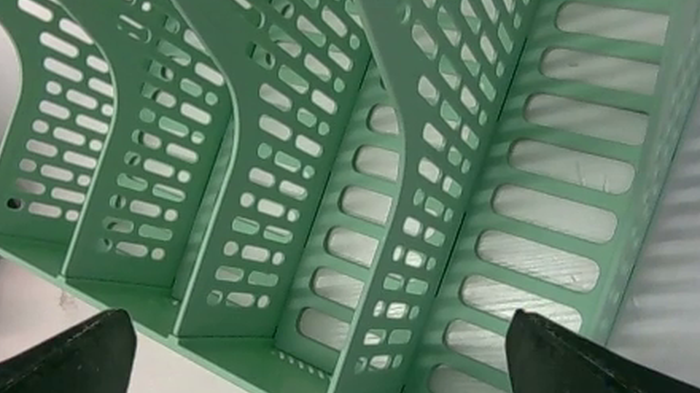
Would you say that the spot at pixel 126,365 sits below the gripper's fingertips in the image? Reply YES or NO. YES
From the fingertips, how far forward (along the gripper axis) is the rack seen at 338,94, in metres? approximately 0.194 m
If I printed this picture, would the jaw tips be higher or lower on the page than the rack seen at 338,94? lower
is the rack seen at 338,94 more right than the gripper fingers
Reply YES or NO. YES
